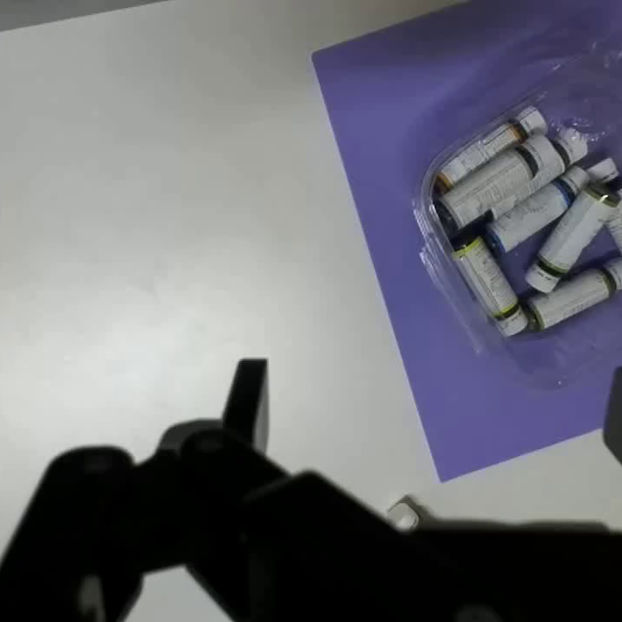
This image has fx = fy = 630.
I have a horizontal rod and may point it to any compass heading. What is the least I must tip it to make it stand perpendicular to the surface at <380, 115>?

about 90 degrees

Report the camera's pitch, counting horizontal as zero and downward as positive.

about 74 degrees

